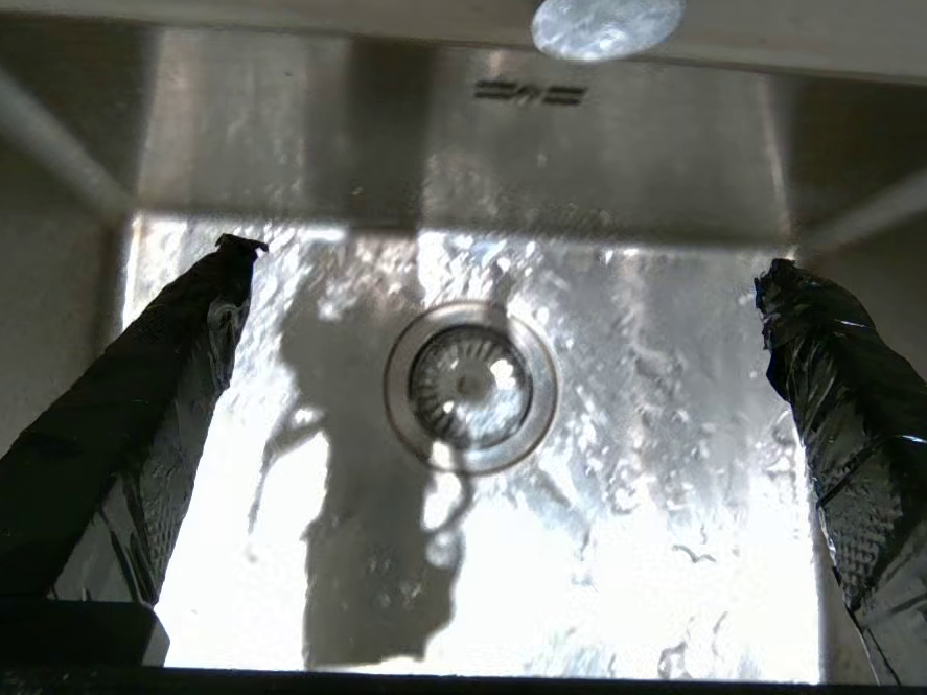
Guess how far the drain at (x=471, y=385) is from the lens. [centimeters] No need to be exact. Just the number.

45

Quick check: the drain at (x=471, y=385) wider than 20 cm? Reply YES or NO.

NO

